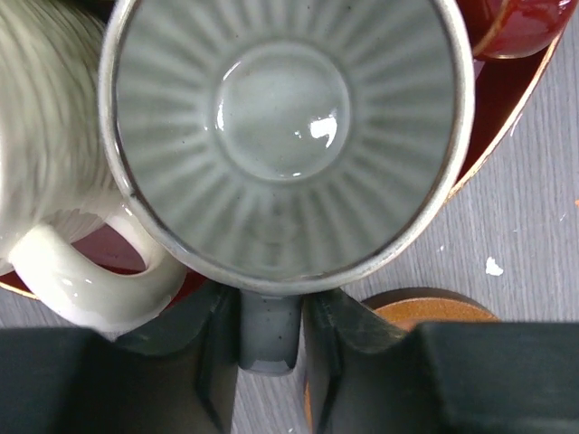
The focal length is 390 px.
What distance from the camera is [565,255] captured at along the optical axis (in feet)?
0.606

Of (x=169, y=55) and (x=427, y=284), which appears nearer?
(x=169, y=55)

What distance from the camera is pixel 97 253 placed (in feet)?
0.570

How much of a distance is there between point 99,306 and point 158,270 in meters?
0.025

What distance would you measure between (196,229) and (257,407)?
0.130m

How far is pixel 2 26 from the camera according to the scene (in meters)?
0.084

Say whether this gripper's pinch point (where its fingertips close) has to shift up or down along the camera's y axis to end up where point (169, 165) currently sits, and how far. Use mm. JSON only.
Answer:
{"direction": "up", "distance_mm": 34}

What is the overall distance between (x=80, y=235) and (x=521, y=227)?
18.7 centimetres

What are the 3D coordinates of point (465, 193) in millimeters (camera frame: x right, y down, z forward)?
(78, -11, 176)

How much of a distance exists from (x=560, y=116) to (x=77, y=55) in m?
0.186

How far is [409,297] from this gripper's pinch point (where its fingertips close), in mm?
70

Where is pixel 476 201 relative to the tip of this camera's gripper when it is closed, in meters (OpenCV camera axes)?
(0.090, -0.026, 0.028)

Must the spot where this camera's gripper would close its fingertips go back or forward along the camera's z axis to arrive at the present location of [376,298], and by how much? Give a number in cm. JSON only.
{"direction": "forward", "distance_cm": 3.4}

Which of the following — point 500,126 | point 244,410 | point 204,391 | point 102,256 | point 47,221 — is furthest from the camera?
point 244,410

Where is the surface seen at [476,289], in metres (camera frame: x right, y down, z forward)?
(0.089, 0.035, 0.187)

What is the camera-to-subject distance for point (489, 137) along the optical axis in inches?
5.70

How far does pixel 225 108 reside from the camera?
131 millimetres

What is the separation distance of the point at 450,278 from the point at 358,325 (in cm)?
11.9

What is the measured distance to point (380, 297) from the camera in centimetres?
18.4

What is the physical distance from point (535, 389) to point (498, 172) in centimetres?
16.3

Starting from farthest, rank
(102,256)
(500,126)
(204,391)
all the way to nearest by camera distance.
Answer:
1. (102,256)
2. (500,126)
3. (204,391)

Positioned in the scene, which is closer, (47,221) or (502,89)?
(47,221)

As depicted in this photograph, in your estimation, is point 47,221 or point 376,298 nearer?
point 47,221

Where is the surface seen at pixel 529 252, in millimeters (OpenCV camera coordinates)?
(112, 17, 184)

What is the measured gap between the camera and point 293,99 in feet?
0.427

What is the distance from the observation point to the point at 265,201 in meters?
0.129

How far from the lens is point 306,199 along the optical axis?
129 mm
